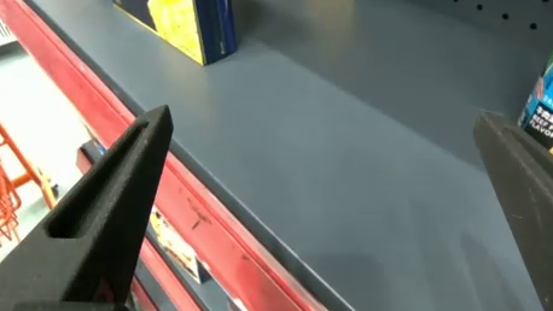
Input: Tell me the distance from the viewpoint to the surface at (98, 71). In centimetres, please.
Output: Approximately 34.7 centimetres.
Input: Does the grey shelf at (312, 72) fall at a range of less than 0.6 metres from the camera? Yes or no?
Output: Yes.
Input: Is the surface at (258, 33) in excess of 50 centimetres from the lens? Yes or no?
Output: No.
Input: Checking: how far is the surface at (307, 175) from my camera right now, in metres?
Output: Approximately 0.256 metres.
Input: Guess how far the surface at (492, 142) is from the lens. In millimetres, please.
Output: Approximately 109 millimetres.
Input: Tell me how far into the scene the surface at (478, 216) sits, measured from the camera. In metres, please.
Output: Approximately 0.231 metres.
